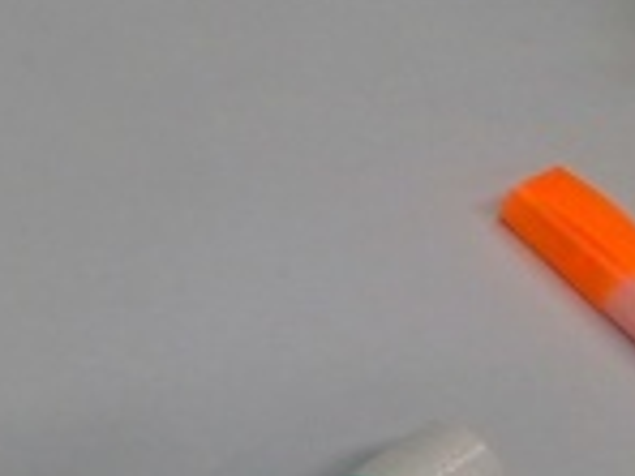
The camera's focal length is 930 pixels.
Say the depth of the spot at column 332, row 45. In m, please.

Close to 0.316 m.

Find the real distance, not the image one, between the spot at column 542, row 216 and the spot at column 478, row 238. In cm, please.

It's about 1.8 cm.

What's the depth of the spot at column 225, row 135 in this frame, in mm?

Looks like 274 mm.

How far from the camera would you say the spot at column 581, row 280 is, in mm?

Maybe 261 mm.

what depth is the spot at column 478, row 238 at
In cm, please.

The spot at column 478, row 238 sits about 27.0 cm away.

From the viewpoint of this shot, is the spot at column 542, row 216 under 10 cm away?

No

